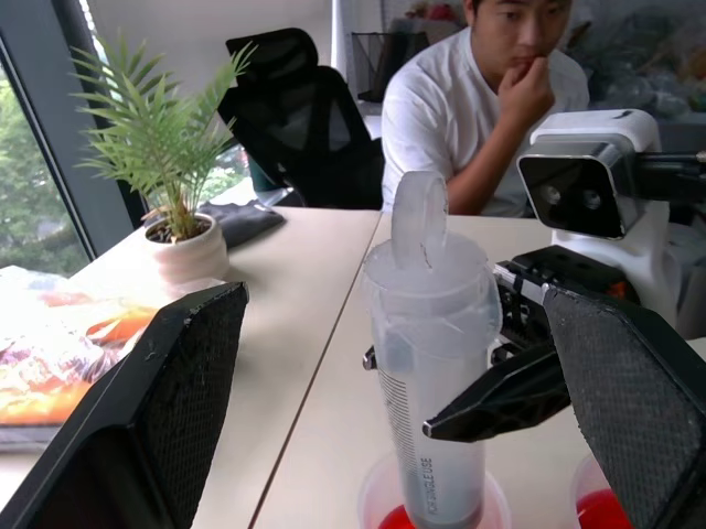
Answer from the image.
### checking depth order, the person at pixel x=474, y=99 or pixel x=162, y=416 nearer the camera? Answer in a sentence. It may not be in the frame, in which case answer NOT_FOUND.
Pixel x=162, y=416 is closest.

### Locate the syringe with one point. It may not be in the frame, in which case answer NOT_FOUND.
x=430, y=365

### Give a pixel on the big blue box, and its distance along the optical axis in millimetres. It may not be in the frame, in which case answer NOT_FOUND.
NOT_FOUND

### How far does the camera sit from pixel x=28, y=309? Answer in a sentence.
Pixel x=28, y=309 sits about 380 millimeters away.

